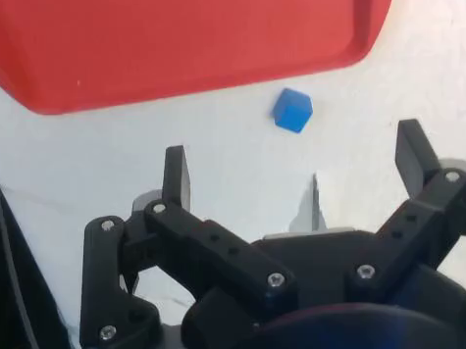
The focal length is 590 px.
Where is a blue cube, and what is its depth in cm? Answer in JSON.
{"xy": [293, 107], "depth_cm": 58.9}
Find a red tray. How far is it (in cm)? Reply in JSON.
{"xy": [67, 44], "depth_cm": 57.8}
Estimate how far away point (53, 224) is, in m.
0.771
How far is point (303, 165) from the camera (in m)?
0.684
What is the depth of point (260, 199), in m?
0.725
